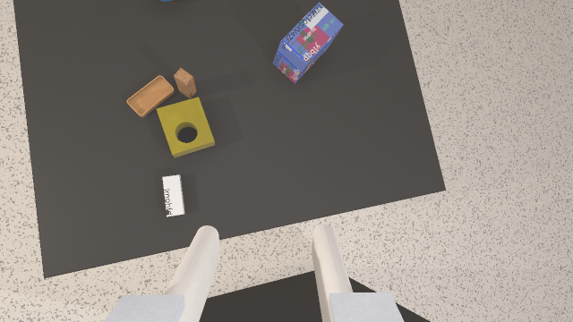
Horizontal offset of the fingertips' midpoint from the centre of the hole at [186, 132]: 16.1 centimetres
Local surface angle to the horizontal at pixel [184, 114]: 0 degrees
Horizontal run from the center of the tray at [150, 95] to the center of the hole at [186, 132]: 9.1 centimetres
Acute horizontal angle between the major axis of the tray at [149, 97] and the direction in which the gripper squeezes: 44 degrees
